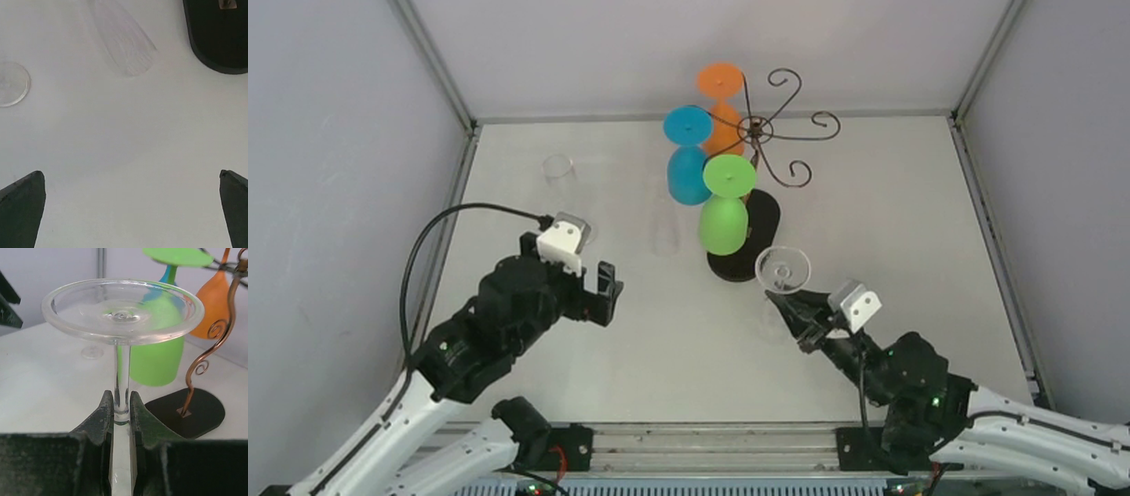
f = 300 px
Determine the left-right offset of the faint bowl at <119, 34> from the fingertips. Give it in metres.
0.021 m left.

